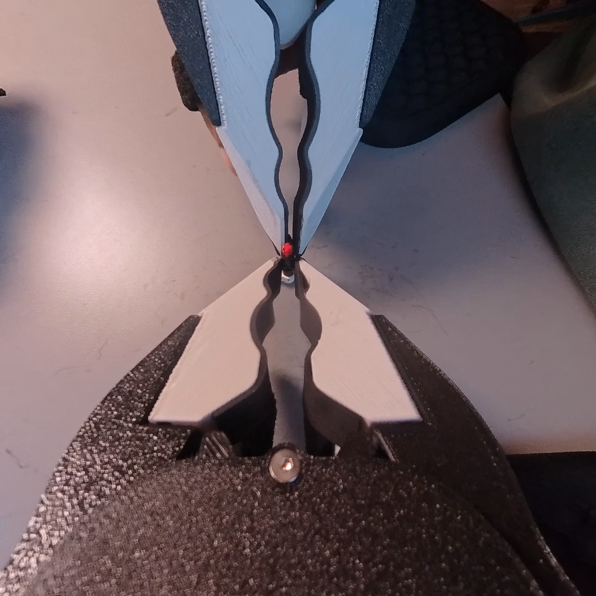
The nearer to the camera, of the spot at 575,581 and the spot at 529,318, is the spot at 575,581.
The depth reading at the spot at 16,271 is 16.6 cm.
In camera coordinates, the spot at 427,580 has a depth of 4.1 cm.
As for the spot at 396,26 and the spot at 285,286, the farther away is the spot at 285,286.
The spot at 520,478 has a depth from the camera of 12.8 cm.
